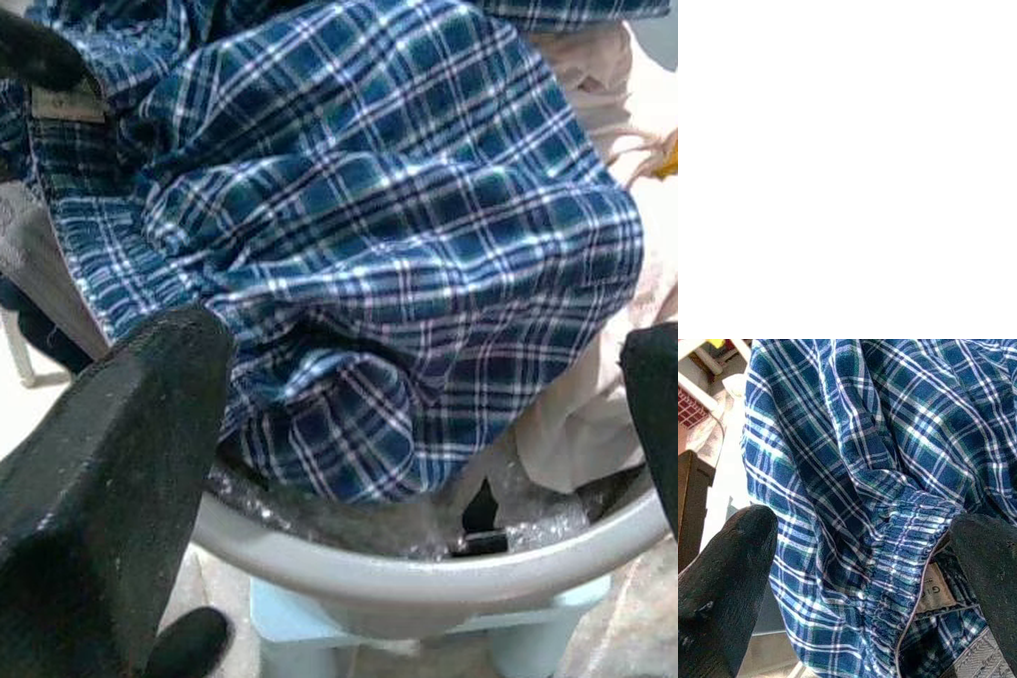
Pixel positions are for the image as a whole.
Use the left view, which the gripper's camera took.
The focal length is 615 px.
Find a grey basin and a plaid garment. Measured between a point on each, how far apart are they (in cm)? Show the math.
Grey basin: pixel (435, 569), depth ≈ 22.1 cm
Plaid garment: pixel (389, 196), depth ≈ 20.3 cm
Offset across the image ≈ 13.2 cm
Depth offset = 22.1 − 20.3 = 1.8 cm
Total distance = √(offset across the image² + depth offset²) = √(13.2² + 1.8²) = 13.3 cm
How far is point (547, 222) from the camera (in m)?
0.209
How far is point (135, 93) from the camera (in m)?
0.222
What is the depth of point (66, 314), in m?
0.241
